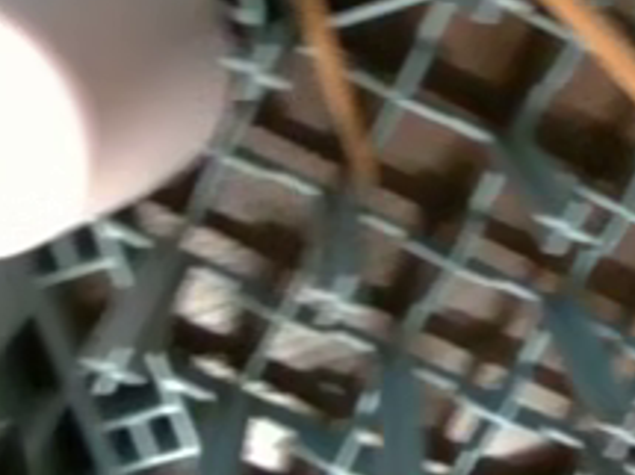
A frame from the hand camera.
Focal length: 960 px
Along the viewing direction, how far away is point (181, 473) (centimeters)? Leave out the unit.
32

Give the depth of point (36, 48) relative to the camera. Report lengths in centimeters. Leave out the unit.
19

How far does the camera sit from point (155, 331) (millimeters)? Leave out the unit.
246

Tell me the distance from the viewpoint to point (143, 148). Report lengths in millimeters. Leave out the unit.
216

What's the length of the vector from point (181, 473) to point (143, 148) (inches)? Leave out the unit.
6

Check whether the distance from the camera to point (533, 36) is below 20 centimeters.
No.

